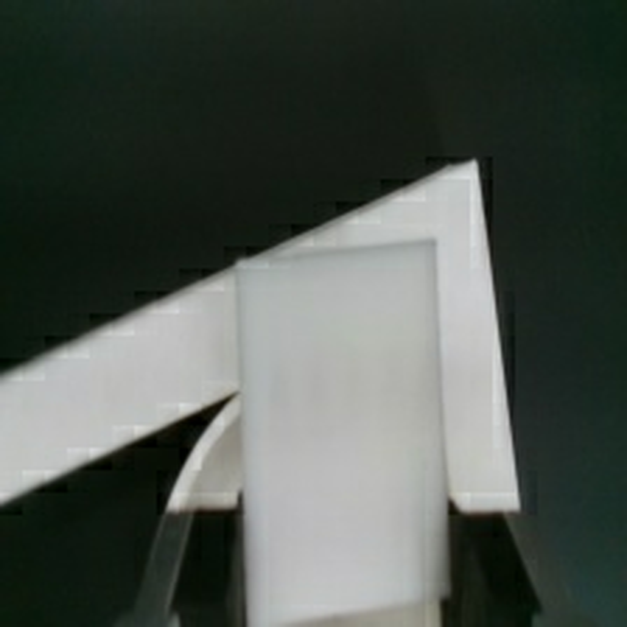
**Question:** If you measured straight from the held leg @ (337,393) to point (547,432) with a ruler, what would you get?
A. 13 in B. 5 in C. 8 in
**Answer:** B

**Question:** If you measured straight from point (306,43) to point (533,356) with a ruler, what would you get?
A. 2 in B. 4 in
**Answer:** B

**Question:** If you measured straight from point (379,149) to point (191,116) with a ruler, what would you get? No need to be exact.
**Answer:** 3 in

**Question:** If you measured straight from point (354,107) to point (124,407) with a ruler, what would you get?
A. 1 in B. 6 in C. 4 in D. 2 in
**Answer:** C

**Question:** Distance of the held leg @ (337,393) from the lens?
A. 5 in B. 3 in
**Answer:** B

**Question:** Is distance camera to point (379,149) smaller than 4 in?
A. Yes B. No
**Answer:** B

**Question:** What depth would a depth sensor at the camera report for point (547,432)?
A. 11 in B. 7 in
**Answer:** B

